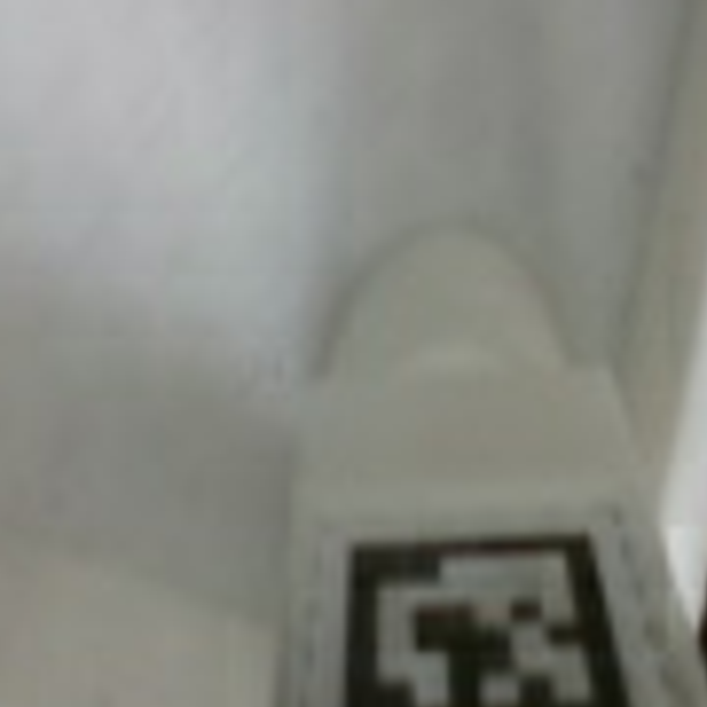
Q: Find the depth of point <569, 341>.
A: The depth is 15.4 cm.
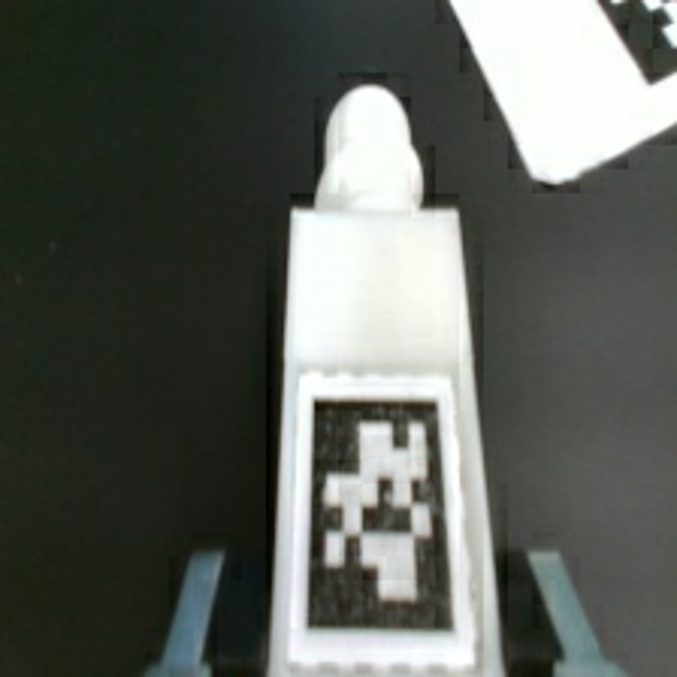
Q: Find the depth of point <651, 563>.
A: The depth is 10.8 cm.
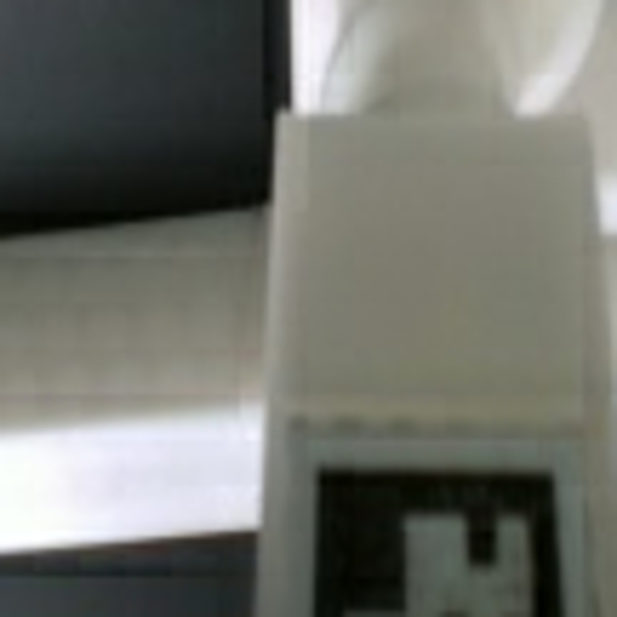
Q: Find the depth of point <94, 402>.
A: The depth is 17.3 cm.
